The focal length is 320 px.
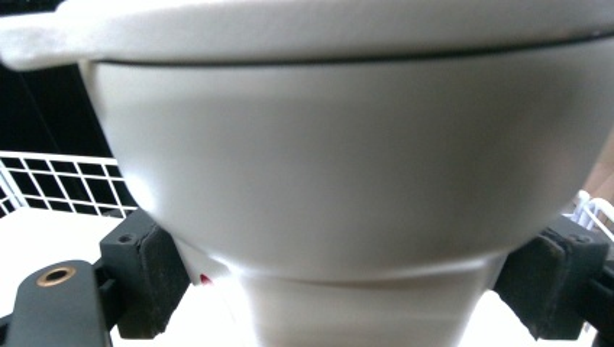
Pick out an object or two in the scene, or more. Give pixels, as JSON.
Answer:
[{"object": "container", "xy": [348, 166]}]

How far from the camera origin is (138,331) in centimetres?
7.4

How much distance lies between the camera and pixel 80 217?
252 mm

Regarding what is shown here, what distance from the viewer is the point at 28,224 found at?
245 mm

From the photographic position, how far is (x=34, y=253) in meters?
0.215

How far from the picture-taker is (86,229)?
0.777 feet

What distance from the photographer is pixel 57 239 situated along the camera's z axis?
0.746 feet

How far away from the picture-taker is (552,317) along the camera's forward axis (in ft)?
0.222

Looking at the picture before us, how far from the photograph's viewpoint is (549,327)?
0.226 ft
